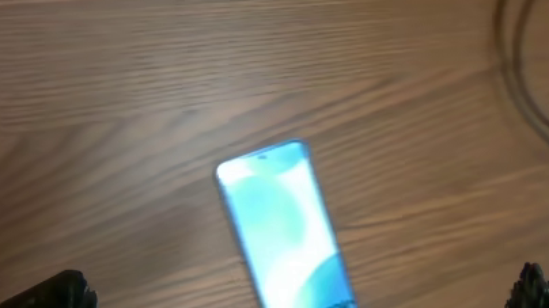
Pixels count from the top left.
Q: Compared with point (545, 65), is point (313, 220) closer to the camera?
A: Yes.
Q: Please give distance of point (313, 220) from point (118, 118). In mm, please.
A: Roughly 169mm.
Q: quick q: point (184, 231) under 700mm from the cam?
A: Yes.
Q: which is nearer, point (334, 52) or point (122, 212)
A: Point (122, 212).
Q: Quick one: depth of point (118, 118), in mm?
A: Roughly 331mm.
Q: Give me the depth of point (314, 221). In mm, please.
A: Roughly 363mm.
